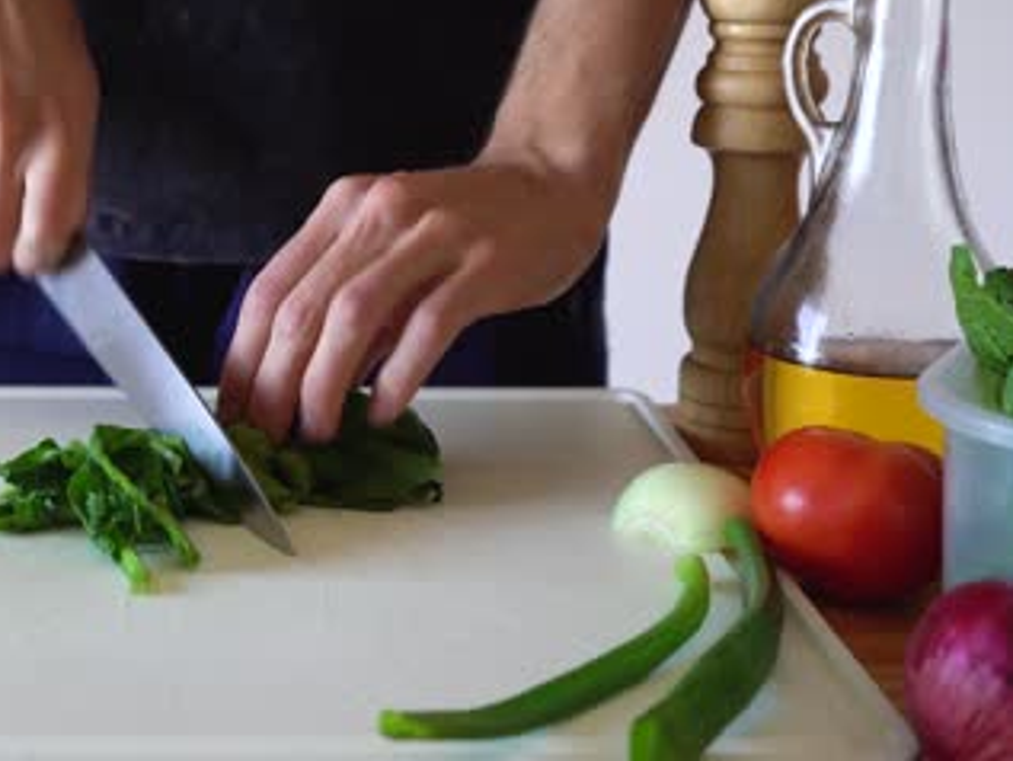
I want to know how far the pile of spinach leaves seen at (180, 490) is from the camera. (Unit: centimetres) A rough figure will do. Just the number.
116
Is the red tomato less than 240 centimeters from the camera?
yes
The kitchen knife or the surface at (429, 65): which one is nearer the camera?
kitchen knife
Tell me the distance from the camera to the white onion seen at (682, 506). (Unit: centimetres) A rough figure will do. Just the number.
113
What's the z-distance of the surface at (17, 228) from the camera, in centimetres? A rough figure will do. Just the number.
126
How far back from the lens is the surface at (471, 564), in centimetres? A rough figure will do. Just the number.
112
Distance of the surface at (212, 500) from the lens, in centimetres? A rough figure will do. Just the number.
117
